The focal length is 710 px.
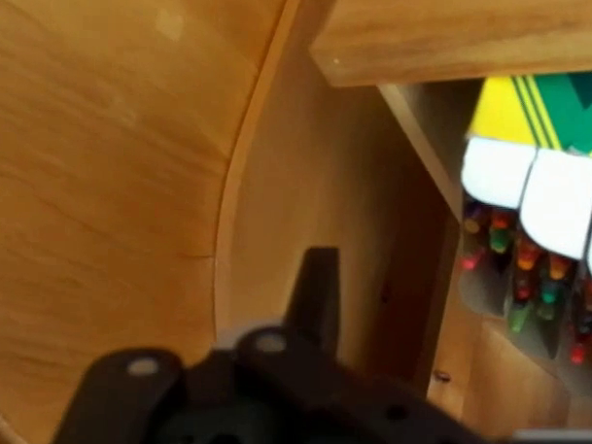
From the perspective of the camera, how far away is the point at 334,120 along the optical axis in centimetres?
38.7

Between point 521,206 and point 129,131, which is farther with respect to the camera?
point 129,131

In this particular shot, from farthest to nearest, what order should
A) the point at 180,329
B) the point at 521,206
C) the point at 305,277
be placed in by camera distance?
1. the point at 180,329
2. the point at 521,206
3. the point at 305,277

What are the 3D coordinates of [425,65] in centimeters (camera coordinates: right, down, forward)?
(3.6, -4.4, 19.7)

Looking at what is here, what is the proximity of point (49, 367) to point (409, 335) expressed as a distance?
24.1cm

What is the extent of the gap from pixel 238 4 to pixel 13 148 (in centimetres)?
13.4

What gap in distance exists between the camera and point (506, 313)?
0.22 m

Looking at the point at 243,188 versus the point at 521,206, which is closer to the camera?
the point at 521,206

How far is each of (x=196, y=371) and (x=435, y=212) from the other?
0.37 metres

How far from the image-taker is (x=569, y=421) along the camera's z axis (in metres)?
0.39

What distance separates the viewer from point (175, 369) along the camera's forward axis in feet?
0.36

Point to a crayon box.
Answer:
[569, 204]

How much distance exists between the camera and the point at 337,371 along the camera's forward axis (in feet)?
0.35

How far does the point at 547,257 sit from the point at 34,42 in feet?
0.63

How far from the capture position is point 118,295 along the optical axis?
0.30 metres

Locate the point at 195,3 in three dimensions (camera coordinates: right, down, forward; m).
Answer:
(-0.044, -0.098, 0.324)

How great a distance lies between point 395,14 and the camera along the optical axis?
0.20 meters

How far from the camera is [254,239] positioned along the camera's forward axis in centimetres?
34.3
